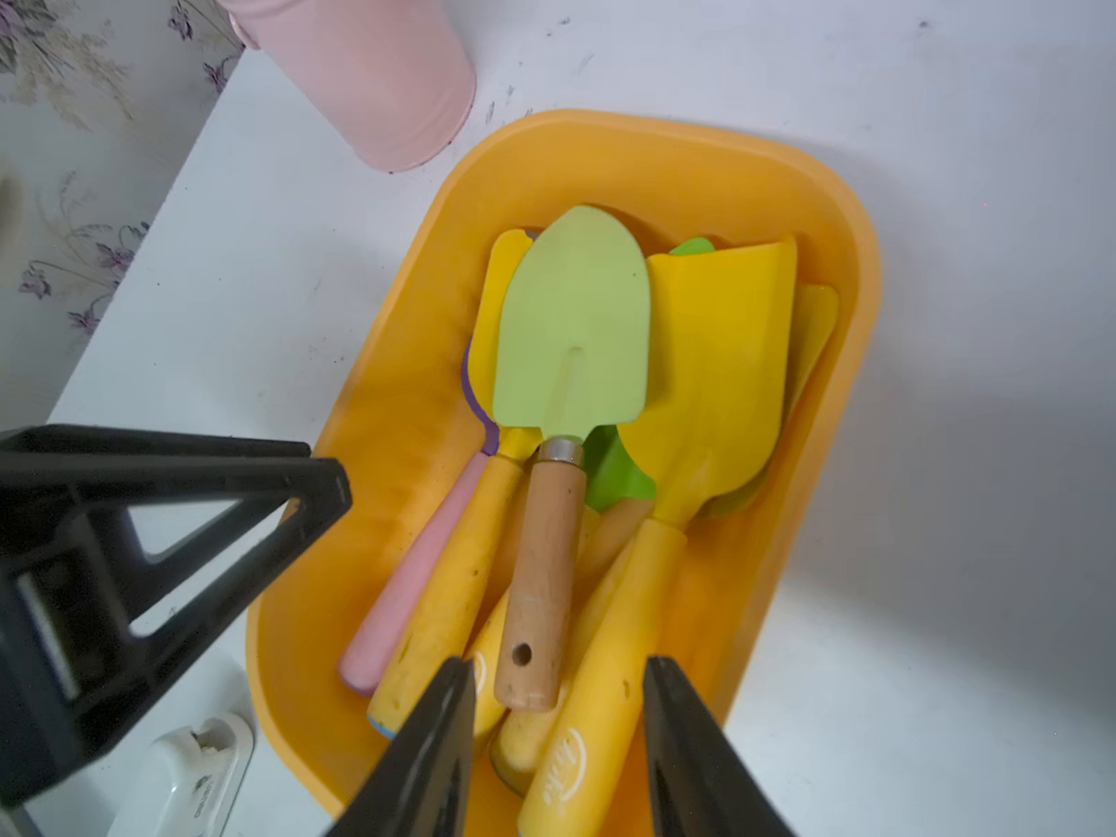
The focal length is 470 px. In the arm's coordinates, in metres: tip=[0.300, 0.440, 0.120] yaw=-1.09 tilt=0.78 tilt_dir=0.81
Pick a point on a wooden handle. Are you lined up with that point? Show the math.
Wooden handle: pixel (542, 577)
Spot straight below the gripper: (611, 632)
Gap right in the picture ≈ -0.023 m
Gap up in the picture ≈ 0.016 m
Picture right, in the arm's axes = (cos(yaw), sin(yaw)) = (cos(-1.09), sin(-1.09)) = (0.462, -0.887)
Picture up, in the arm's axes = (-sin(yaw), cos(yaw)) = (0.887, 0.462)
Move = gap right × picture right + gap up × picture up = -0.023 × (0.462, -0.887) + 0.016 × (0.887, 0.462) = (0.004, 0.028) m
Target = tip + move = (0.300, 0.440) + (0.004, 0.028) = (0.304, 0.468) m
Distance to move = √(0.004² + 0.028²) = 0.028 m
Lined up (within 0.02 m)? 0.028 ≥ 0.02, so no
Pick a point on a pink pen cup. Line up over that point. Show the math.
Pink pen cup: pixel (370, 56)
Spot straight below the gripper: (611, 632)
Gap right in the picture ≈ -0.114 m
Gap up in the picture ≈ 0.255 m
Picture right, in the arm's axes = (cos(yaw), sin(yaw)) = (cos(-1.09), sin(-1.09)) = (0.462, -0.887)
Picture up, in the arm's axes = (-sin(yaw), cos(yaw)) = (0.887, 0.462)
Move = gap right × picture right + gap up × picture up = -0.114 × (0.462, -0.887) + 0.255 × (0.887, 0.462) = (0.174, 0.219) m
Target = tip + move = (0.300, 0.440) + (0.174, 0.219) = (0.474, 0.659) m
Distance to move = √(0.174² + 0.219²) = 0.280 m
Lined up before moving (within 0.02 m)? 0.280 ≥ 0.02, so no
